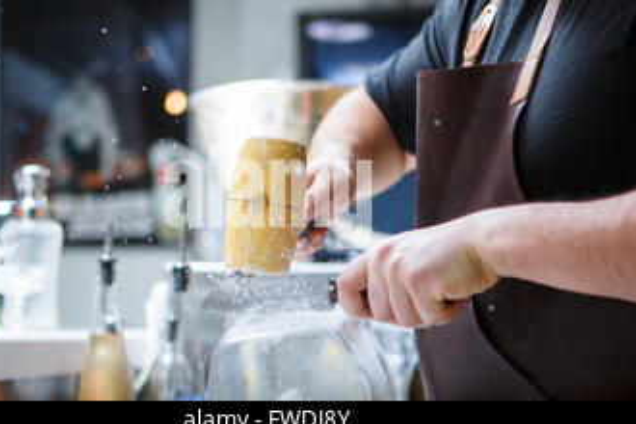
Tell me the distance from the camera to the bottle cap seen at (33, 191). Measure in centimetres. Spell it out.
one hundred ninety-three centimetres
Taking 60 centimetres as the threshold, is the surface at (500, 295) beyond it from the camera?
yep
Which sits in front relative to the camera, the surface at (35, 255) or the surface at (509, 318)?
the surface at (509, 318)
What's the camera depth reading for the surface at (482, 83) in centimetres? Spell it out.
one hundred thirty-four centimetres
